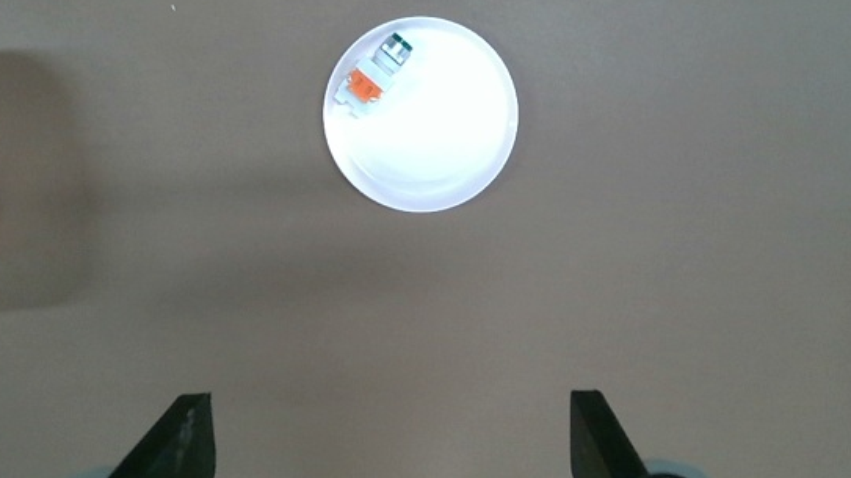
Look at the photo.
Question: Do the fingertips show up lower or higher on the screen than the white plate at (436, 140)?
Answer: In the image, the fingertips appear lower than the white plate at (436, 140).

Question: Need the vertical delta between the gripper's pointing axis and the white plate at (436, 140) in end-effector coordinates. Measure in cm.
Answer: You need 5.1 centimetres up.

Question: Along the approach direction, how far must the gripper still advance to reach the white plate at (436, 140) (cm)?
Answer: Roughly 44.0 centimetres ahead of the tips.

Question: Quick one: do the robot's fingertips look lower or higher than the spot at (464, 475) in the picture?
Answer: In the picture, the robot's fingertips appear higher than the spot at (464, 475).

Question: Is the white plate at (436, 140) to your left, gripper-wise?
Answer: No.

